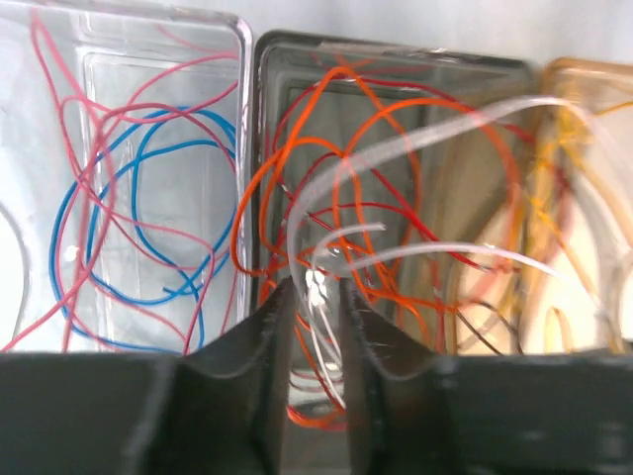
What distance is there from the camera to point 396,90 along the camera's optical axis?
16.4cm

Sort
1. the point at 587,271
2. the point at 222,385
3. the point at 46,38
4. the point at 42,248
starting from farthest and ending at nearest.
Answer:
1. the point at 587,271
2. the point at 42,248
3. the point at 46,38
4. the point at 222,385

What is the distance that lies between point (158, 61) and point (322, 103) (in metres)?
0.068

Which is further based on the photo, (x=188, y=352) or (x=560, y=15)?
(x=560, y=15)

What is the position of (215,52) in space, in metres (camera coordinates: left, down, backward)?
(0.042, -0.075, -0.156)

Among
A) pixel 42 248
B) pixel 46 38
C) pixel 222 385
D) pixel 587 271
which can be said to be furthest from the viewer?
pixel 587 271

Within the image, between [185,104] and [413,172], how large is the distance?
0.103 metres

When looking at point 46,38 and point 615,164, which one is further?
point 615,164

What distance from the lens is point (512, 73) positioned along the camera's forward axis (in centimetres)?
11.5

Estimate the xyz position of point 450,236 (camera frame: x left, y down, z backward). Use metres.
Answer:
(-0.062, -0.002, -0.180)

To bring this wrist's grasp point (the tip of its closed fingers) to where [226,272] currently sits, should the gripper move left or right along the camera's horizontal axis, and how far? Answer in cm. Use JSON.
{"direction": "left", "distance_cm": 4.1}

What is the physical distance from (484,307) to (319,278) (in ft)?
0.297

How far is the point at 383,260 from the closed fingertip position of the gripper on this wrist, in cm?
4.9

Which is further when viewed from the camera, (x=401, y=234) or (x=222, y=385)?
(x=401, y=234)

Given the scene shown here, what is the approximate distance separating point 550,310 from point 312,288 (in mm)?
136

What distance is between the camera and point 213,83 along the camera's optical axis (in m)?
0.159

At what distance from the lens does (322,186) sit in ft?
0.566

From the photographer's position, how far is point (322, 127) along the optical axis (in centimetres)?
16.6

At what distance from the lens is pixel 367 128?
168mm

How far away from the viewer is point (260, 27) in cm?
15.4

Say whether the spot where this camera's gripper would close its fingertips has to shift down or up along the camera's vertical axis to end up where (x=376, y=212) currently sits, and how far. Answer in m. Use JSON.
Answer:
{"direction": "up", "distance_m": 0.030}

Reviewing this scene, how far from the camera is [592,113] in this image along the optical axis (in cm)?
17.9

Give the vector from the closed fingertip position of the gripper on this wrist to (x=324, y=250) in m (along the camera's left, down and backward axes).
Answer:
(-0.005, -0.012, -0.031)

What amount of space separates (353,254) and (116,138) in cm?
11.4

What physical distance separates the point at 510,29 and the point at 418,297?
126 mm

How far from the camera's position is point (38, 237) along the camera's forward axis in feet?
0.560

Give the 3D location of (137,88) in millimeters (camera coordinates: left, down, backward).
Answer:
(73, -61, -156)
